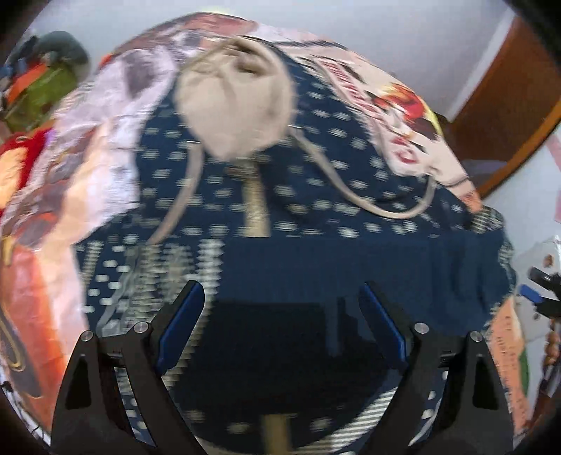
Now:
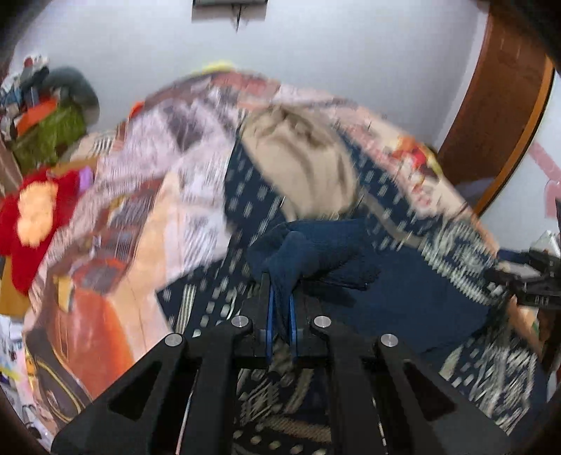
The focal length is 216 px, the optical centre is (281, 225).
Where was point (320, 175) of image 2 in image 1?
[243, 109]
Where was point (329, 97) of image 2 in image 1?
[315, 38]
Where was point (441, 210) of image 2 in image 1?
[430, 171]
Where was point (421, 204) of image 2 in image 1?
[402, 158]
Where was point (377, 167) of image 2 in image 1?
[336, 103]
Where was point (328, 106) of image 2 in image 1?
[311, 46]
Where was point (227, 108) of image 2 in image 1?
[187, 51]
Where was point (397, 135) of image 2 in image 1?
[388, 81]
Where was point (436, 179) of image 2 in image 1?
[432, 139]
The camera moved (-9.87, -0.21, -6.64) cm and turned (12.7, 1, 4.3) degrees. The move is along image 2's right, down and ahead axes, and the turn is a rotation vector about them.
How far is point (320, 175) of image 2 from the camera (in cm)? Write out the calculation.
Match in image 1: (243, 109)
Lens distortion: too large to triangulate
Depth ≈ 27.5 cm
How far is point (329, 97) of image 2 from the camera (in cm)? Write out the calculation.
Match in image 1: (315, 38)
Lens distortion: too large to triangulate
Depth ≈ 55.6 cm
